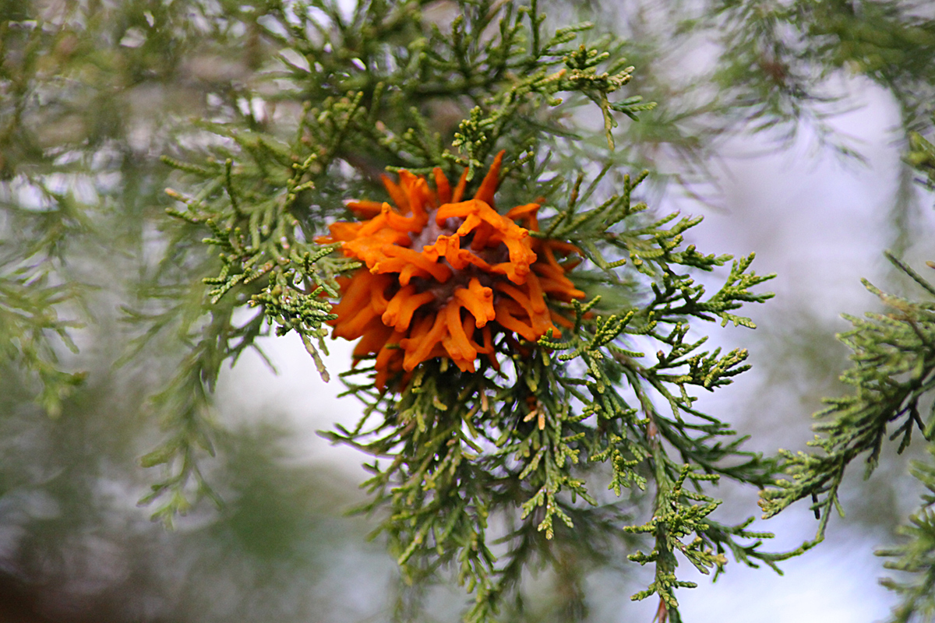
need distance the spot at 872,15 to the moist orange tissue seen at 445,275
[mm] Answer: around 123 mm
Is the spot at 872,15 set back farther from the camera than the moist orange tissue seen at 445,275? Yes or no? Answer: yes
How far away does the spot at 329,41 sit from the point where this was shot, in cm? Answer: around 16.1 cm
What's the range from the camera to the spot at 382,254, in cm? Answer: around 13.4 cm
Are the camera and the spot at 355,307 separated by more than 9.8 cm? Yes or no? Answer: yes
